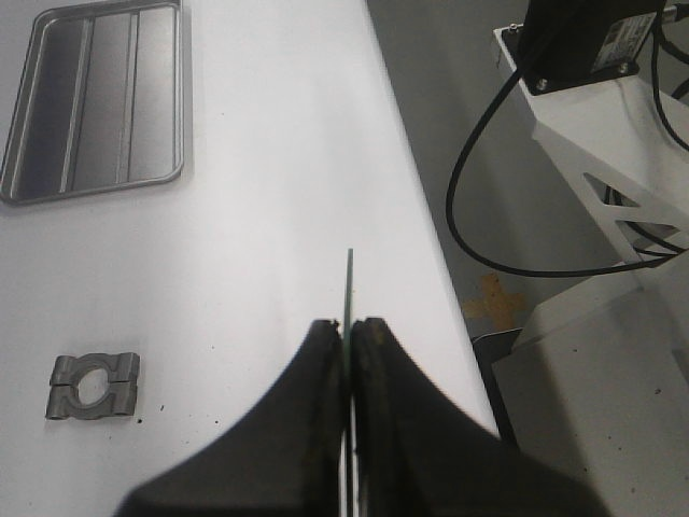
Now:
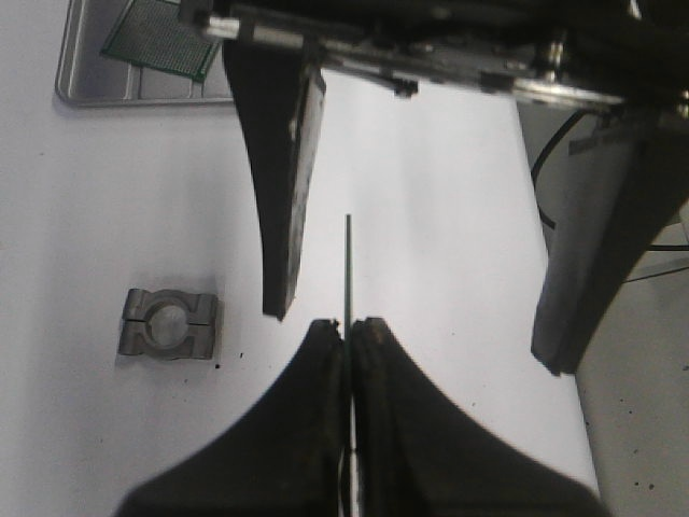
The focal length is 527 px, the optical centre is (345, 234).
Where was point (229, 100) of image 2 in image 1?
[151, 181]
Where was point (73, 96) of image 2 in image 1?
[14, 197]
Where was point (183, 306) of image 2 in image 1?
[106, 367]
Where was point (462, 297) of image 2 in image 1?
hidden
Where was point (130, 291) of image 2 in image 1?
[58, 358]
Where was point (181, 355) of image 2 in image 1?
[102, 413]
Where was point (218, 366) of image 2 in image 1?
[140, 421]
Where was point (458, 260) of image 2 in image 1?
[361, 294]
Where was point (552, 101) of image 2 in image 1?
moved
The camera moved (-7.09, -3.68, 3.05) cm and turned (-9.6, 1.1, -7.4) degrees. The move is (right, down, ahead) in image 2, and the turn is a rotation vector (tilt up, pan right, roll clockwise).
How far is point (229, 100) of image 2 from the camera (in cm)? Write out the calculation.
Match in image 1: (151, 181)
Lens distortion: small
Without the rotation = (151, 181) rotated by (9.6, -1.1, 7.4) degrees = (147, 62)
Parallax in x = 147 - 229 = -82 px
Pixels from centre = 147 - 345 = -198 px
Depth = (focal length * move right - pixels from centre * move ahead) / parallax = (527 * (-7.09) - (-198) * 3.05) / (-82) = (-3736.43 - (-603.9)) / (-82) = -3132.53 / (-82) = 38.2 cm
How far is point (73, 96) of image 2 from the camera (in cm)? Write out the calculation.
Match in image 1: (14, 197)
Lens distortion: small
Without the rotation = (14, 197) rotated by (9.6, -1.1, 7.4) degrees = (2, 60)
Parallax in x = 2 - 73 = -71 px
Pixels from centre = 2 - 345 = -343 px
Depth = (focal length * move right - pixels from centre * move ahead) / parallax = (527 * (-7.09) - (-343) * 3.05) / (-71) = (-3736.43 - (-1046.15)) / (-71) = -2690.28 / (-71) = 37.9 cm
